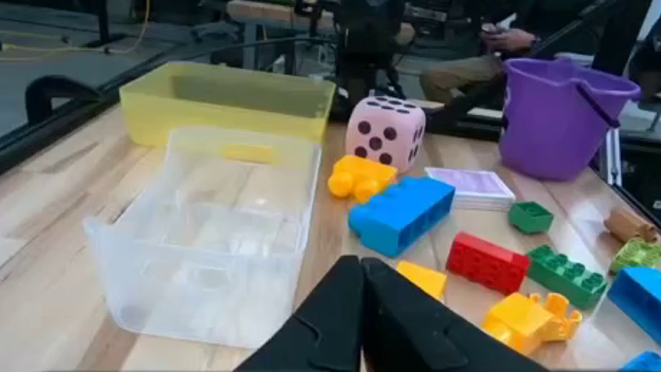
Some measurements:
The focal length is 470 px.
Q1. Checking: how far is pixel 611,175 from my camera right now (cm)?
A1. 66.1 centimeters from the camera.

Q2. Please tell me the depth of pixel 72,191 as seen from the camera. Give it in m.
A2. Its depth is about 0.460 meters.

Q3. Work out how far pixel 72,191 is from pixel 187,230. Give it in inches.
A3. I get 5.4 inches.

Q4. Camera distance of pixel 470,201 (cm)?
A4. I'd estimate 53.0 centimeters.

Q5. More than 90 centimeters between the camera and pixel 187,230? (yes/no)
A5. No.

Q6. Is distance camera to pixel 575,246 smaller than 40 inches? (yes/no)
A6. Yes.

